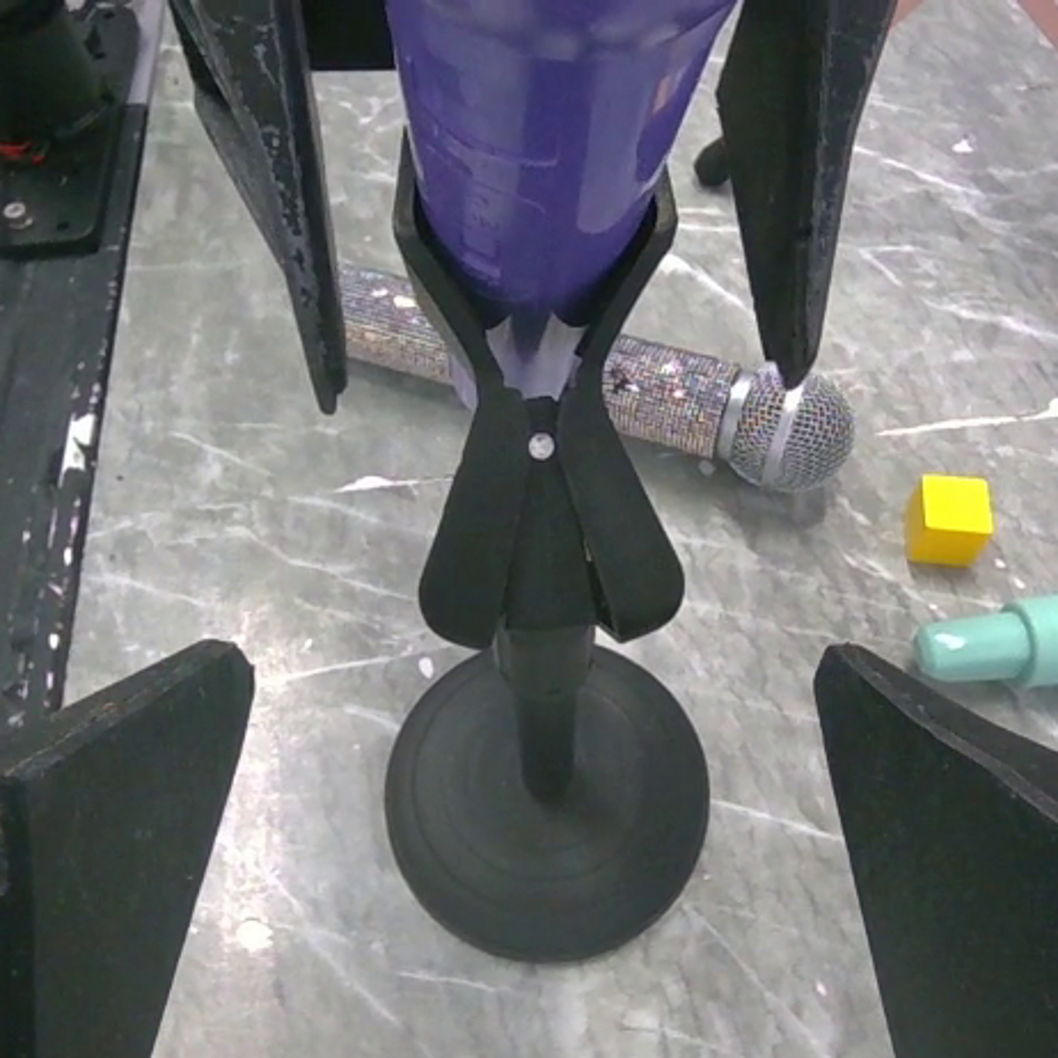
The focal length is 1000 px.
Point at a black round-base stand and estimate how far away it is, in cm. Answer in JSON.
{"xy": [548, 875], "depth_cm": 32.6}
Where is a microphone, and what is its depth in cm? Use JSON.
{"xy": [690, 401], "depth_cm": 38.4}
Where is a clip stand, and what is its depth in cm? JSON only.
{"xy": [548, 761], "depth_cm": 31.0}
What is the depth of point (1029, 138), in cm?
52.9
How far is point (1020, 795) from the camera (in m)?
0.088
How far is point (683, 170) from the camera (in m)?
0.517
